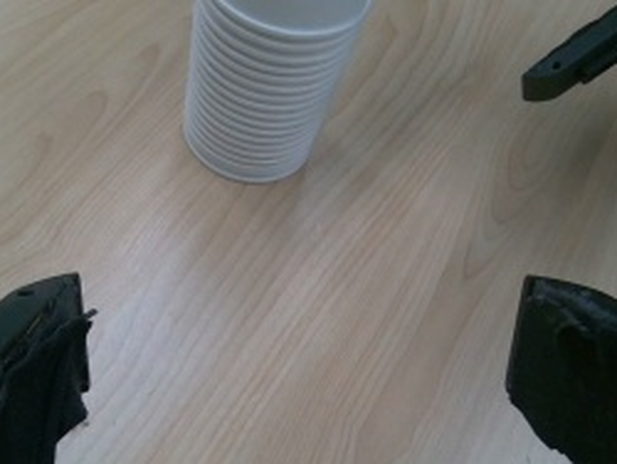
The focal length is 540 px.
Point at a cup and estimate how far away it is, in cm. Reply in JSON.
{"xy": [272, 45], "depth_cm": 21.1}
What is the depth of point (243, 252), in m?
0.269
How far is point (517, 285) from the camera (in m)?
0.288
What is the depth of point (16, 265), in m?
0.247
